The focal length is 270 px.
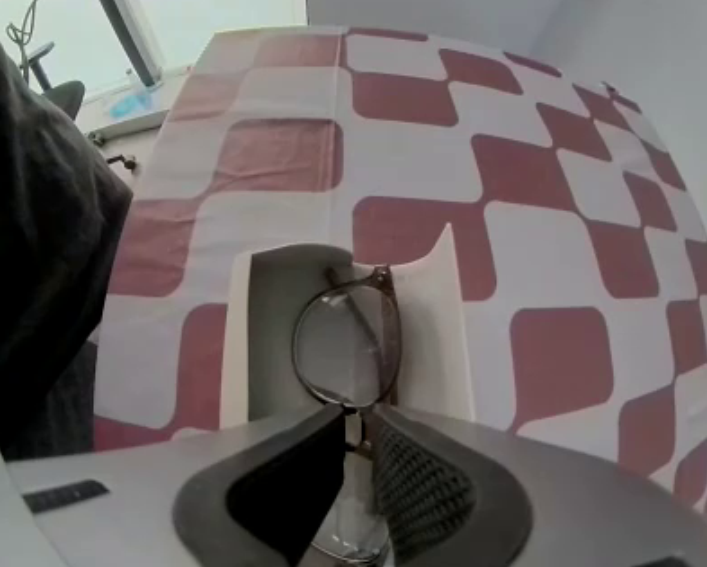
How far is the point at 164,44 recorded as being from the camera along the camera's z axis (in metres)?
0.951

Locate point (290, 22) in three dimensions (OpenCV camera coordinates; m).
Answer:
(-0.306, -1.230, 0.953)

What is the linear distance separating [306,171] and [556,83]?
0.318m

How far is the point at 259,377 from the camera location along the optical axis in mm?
123

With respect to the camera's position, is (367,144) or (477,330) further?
(367,144)

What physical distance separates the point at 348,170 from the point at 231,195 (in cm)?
7.6

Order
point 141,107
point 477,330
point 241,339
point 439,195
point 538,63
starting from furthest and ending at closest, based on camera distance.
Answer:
point 141,107 > point 538,63 > point 439,195 > point 477,330 > point 241,339

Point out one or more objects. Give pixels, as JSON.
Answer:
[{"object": "glasses case", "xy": [259, 332]}]

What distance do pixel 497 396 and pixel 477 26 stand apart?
139.8cm

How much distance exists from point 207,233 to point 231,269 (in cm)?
2.9

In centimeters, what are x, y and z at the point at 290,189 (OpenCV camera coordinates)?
(-3.9, -5.7, 15.9)

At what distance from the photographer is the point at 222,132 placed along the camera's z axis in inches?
6.72

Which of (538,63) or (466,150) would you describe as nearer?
(466,150)

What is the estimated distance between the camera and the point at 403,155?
171 millimetres

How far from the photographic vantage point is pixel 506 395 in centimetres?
13.1

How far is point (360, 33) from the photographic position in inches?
8.62

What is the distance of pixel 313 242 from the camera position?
15.0 cm

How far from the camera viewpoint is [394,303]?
144mm
